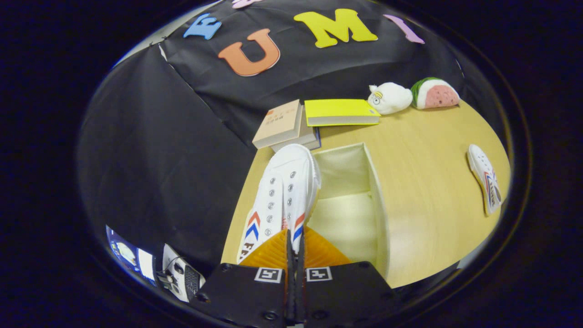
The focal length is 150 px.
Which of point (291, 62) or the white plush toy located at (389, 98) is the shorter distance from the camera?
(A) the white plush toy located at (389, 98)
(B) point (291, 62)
A
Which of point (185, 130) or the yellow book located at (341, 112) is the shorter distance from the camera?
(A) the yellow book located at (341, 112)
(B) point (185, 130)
A
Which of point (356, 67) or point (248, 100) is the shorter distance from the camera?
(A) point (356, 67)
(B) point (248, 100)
A
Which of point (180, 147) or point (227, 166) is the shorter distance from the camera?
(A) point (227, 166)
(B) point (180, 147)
B
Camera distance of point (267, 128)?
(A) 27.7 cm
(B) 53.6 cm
B
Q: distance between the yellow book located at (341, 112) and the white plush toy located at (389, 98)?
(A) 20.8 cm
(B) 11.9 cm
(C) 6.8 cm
A
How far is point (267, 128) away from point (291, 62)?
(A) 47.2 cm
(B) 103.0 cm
A
